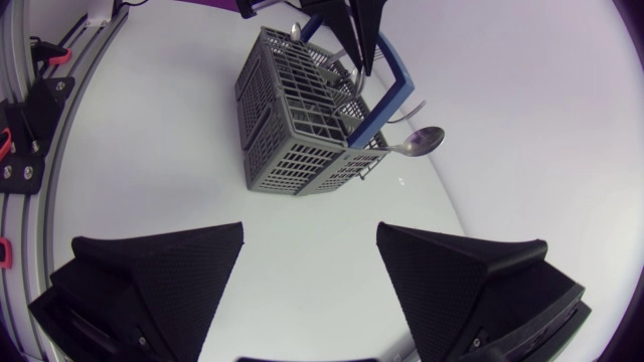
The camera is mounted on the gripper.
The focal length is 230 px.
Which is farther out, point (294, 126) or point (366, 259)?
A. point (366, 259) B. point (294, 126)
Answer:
A. point (366, 259)
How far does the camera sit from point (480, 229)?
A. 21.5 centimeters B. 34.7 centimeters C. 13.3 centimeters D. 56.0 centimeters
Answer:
D. 56.0 centimeters
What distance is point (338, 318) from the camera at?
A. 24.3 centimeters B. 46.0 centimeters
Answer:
A. 24.3 centimeters
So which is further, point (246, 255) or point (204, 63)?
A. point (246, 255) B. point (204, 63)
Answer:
B. point (204, 63)
